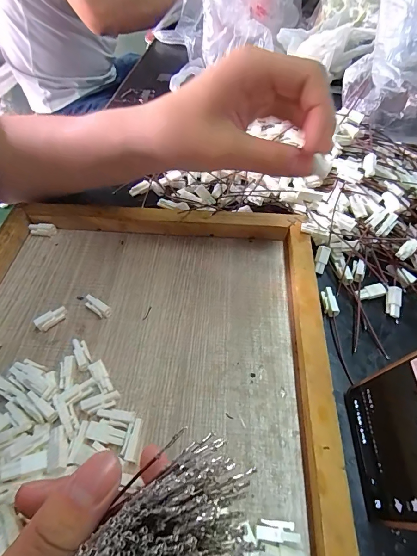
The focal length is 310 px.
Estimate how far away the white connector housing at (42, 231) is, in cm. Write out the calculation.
Opposite edges: (28, 229), (57, 230)
Real size: about 3.0 cm
Size in the image = sqrt((57 - 28)^2 + (230 - 229)^2) = 29 px
Depth = focal length * real size / size in the image = 310 * 3.0 / 29 = 32.1 cm
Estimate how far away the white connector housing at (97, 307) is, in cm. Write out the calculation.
Opposite edges: (85, 296), (110, 316)
Real size: about 2.7 cm
Size in the image = sqrt((110 - 85)^2 + (316 - 296)^2) = 32 px
Depth = focal length * real size / size in the image = 310 * 2.7 / 32 = 26.2 cm
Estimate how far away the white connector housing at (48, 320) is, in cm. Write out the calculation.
Opposite edges: (36, 328), (65, 309)
Real size: about 2.9 cm
Size in the image = sqrt((65 - 36)^2 + (328 - 309)^2) = 35 px
Depth = focal length * real size / size in the image = 310 * 2.9 / 35 = 25.7 cm
